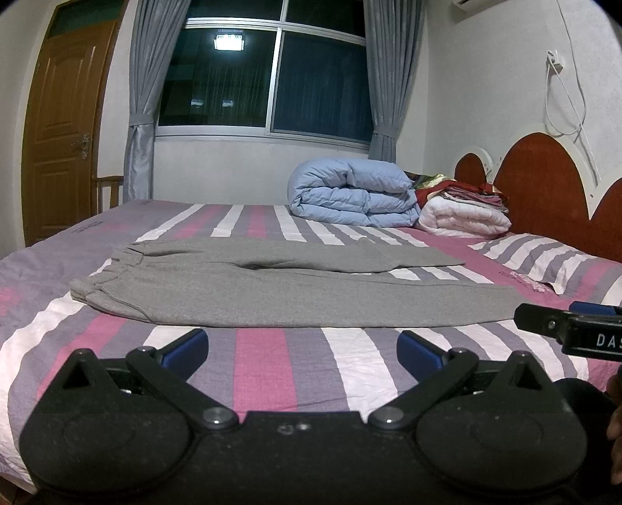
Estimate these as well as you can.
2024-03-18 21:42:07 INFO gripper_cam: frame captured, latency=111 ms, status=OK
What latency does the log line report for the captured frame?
111 ms
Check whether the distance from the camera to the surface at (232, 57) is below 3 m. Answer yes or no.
Yes.
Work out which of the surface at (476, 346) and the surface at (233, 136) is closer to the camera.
surface at (476, 346)
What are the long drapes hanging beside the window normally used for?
Blocking light and giving privacy
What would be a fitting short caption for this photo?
Grey pants laid out on a striped bed
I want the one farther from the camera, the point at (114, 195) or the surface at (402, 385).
point at (114, 195)
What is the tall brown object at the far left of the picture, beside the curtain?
It is a wooden door.
